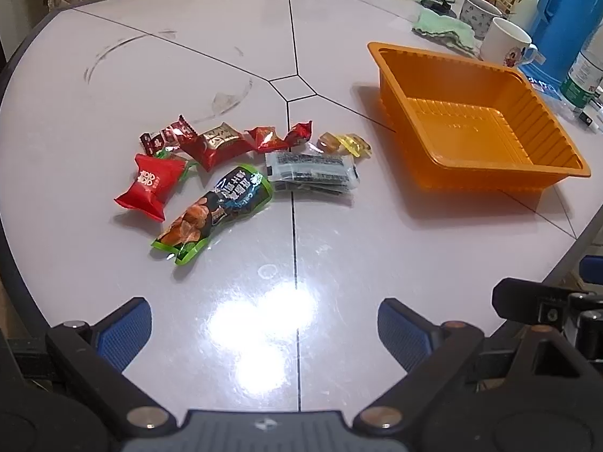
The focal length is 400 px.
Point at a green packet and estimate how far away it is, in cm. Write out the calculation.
Position in the image: (244, 189)
Endpoints: (167, 251), (263, 175)
Apparent span = √((263 - 167)² + (251 - 175)²) = 122 px
Physical span ≈ 10.8 cm
Depth = focal length · physical span / apparent span = 400 · 10.8 / 122 = 35.4 cm
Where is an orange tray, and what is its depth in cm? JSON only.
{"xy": [472, 124], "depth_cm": 49.7}
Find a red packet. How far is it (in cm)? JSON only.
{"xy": [157, 175], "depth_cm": 34.1}
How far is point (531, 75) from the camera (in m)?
0.639
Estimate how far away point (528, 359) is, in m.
0.069
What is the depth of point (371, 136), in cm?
45.1
